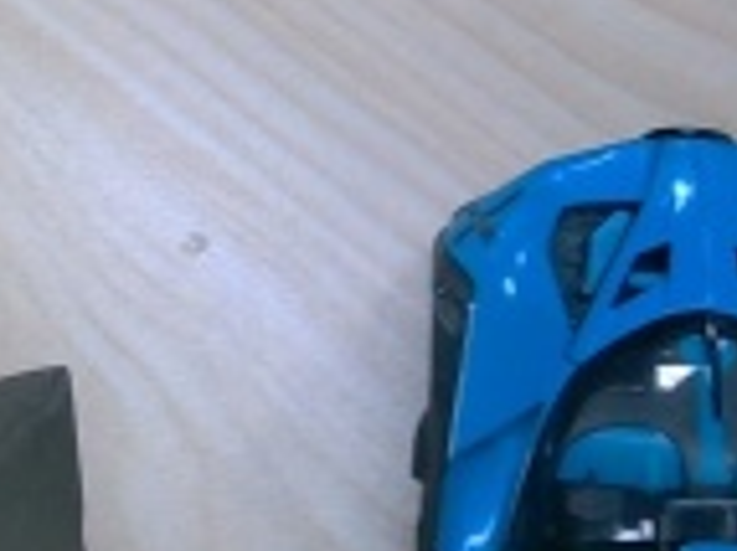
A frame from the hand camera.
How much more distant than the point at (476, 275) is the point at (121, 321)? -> 2.8cm
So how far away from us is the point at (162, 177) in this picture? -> 17.2cm
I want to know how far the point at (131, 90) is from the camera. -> 18.0cm
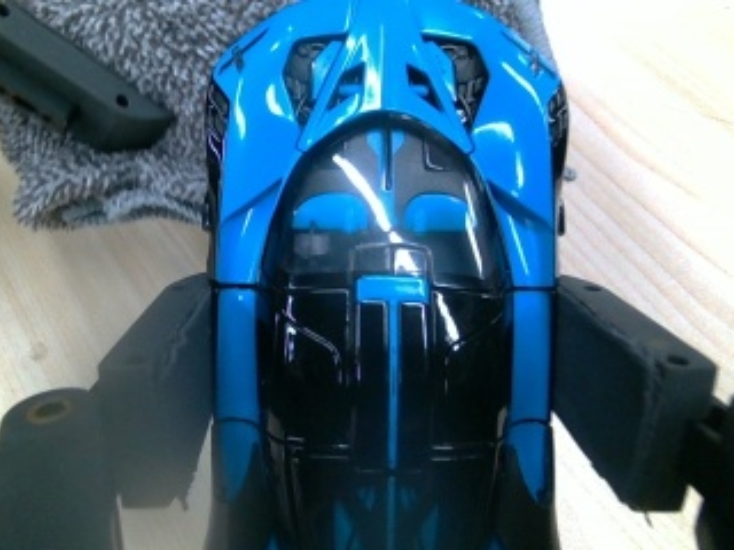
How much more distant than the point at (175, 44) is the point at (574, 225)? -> 7.6cm
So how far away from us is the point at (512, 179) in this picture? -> 8.2cm
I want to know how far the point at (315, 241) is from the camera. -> 7.8cm
